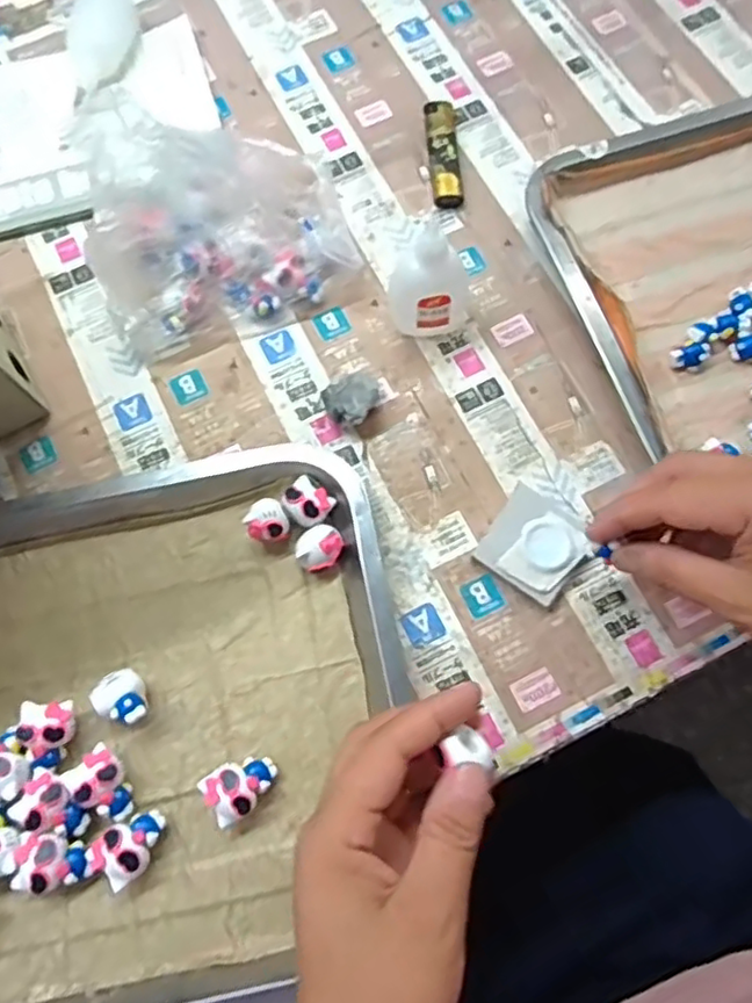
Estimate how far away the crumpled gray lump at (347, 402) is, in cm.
41.5
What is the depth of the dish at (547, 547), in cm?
38.1
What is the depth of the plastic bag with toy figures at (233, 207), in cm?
40.9
